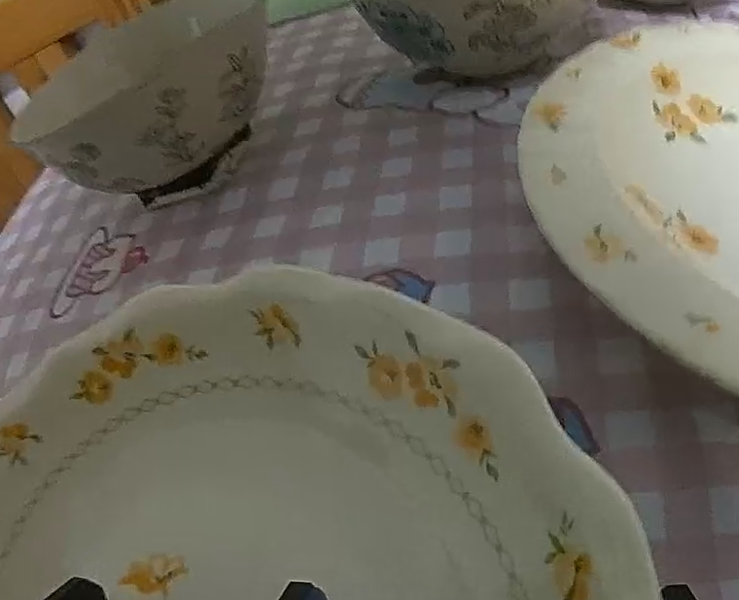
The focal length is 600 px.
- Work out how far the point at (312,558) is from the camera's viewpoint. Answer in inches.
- 5.0in.
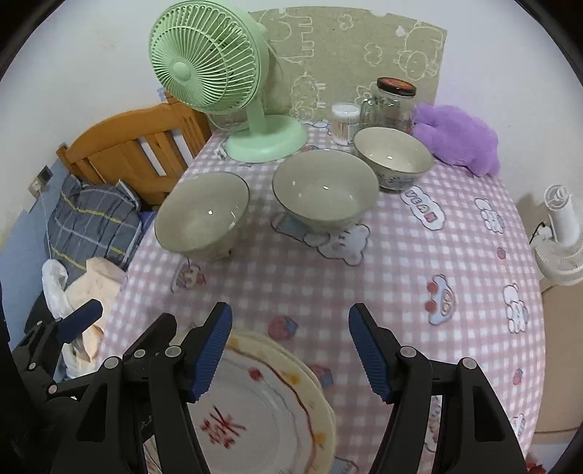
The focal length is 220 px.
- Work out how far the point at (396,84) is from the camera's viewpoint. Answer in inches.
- 10.7in.
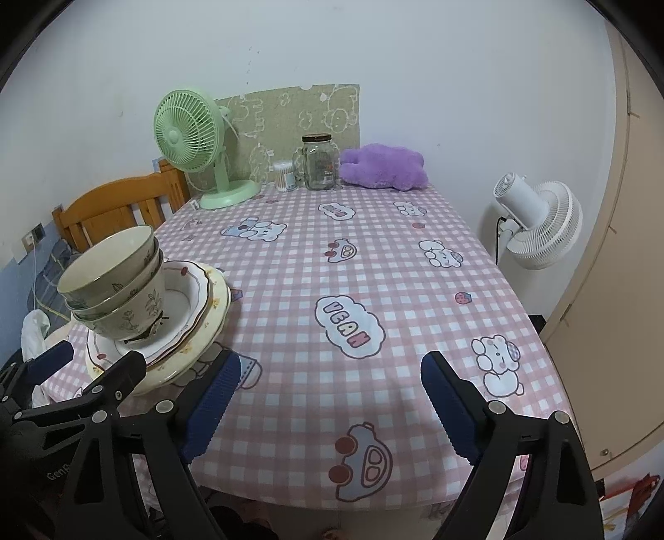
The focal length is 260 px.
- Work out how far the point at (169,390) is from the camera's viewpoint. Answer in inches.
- 8.1in.
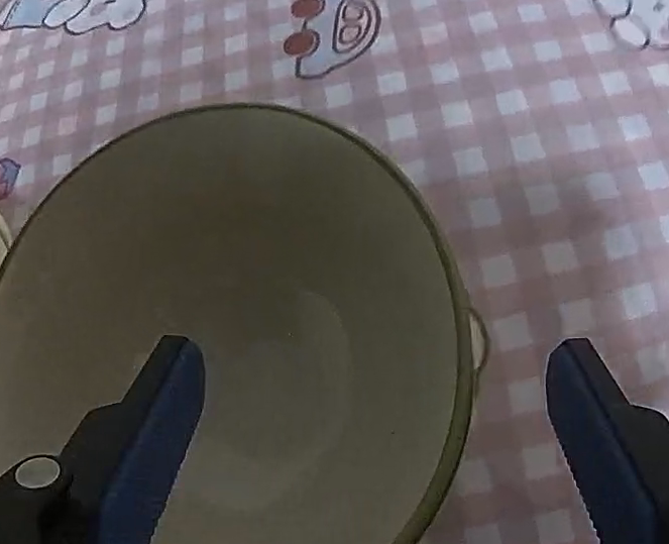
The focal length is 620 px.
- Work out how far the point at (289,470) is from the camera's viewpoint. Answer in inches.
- 5.9in.
